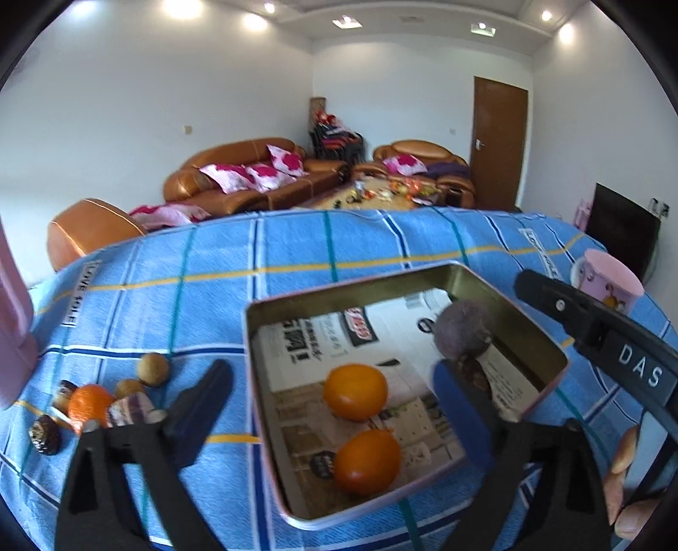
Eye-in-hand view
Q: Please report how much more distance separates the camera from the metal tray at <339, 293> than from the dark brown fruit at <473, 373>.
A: 0.061 metres.
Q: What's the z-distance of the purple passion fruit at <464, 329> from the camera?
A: 0.162 metres.
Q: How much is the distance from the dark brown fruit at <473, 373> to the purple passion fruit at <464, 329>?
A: 0.032 metres.
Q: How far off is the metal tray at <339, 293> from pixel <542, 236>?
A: 0.358 metres.
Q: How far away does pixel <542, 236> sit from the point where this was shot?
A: 0.307 metres.
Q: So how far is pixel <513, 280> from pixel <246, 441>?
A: 0.310 metres.
